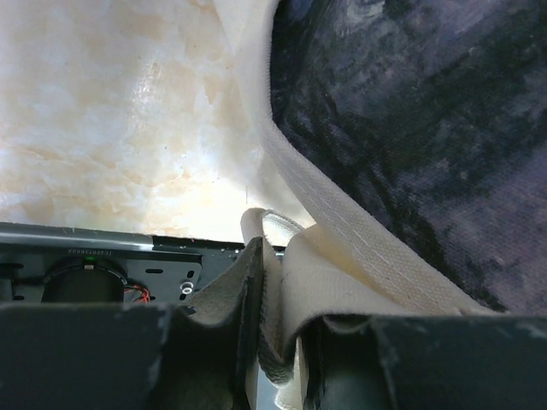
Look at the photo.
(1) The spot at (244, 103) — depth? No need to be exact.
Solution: 25 cm
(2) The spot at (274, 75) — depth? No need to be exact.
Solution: 25 cm
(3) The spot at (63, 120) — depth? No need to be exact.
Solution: 22 cm
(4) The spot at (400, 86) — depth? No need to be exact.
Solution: 25 cm
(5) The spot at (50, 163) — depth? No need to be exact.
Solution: 23 cm
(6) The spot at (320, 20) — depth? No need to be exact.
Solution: 23 cm
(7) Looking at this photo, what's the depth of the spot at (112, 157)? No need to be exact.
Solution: 24 cm
